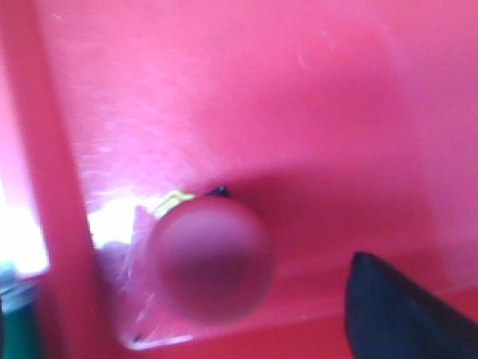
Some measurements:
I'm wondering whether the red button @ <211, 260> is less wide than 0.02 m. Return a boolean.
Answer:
False
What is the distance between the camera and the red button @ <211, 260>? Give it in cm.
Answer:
Roughly 15.5 cm.
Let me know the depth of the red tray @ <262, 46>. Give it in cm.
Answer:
Roughly 22.8 cm from the viewpoint.
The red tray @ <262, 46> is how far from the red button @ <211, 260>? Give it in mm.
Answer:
That's roughly 109 mm.
